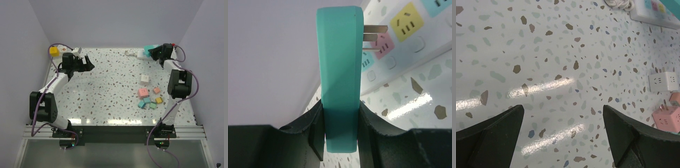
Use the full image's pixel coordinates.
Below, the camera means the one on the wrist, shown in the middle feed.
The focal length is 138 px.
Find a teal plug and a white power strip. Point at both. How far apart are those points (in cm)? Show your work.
Teal plug: at (340, 70), depth ≈ 10.0 cm
White power strip: at (410, 38), depth ≈ 16.4 cm
Gap across the image ≈ 9.5 cm
Depth gap = 16.4 − 10.0 = 6.4 cm
Total distance = √(gap across the image² + depth gap²) = √(9.5² + 6.4²) = 11.5 cm
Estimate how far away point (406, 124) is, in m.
0.22
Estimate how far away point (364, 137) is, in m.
0.09
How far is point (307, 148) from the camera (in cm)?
6.7
